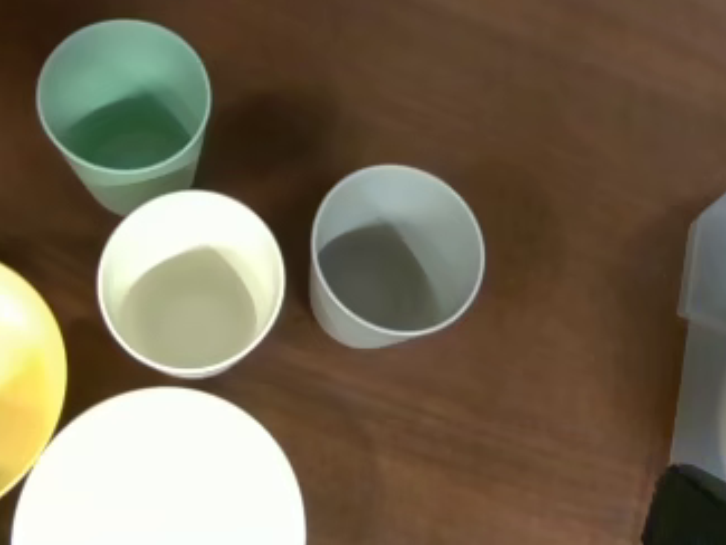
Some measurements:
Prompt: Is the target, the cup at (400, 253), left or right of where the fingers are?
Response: right

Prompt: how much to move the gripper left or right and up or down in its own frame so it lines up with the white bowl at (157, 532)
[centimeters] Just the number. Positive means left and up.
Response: [+7.1, -19.5]

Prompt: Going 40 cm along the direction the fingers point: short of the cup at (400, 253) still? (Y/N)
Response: N

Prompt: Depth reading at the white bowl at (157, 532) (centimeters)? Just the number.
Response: 33.9

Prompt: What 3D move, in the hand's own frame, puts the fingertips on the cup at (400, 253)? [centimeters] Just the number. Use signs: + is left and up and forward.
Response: [-4.8, -9.9, +27.7]

